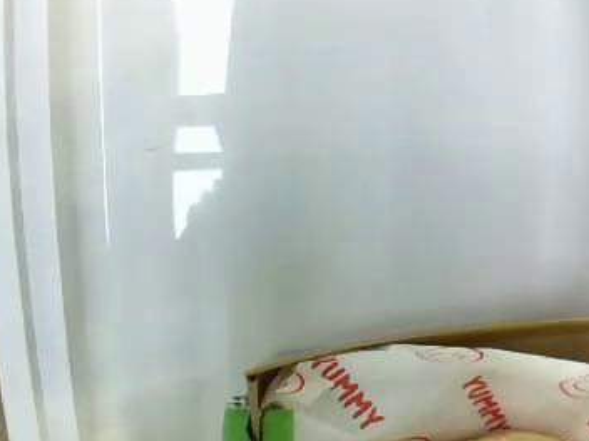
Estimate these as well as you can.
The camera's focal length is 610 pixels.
Give the 3D distance separating the spot at (124,191) and the spot at (439,5). Give it in cm.
approx 9.6 cm
Length of the straight line joining the spot at (588,413) and the spot at (295,102) (cm)?
I get 11.4 cm.
what's the real distance the spot at (258,398) to the spot at (128,22)
Give it in cm.
Straight line: 10.1 cm.
Camera-to-spot at (439,5) range (cm)?
It's about 15.1 cm away.
Say the depth of the spot at (128,22). Give it in cm.
I'd say 14.4 cm.
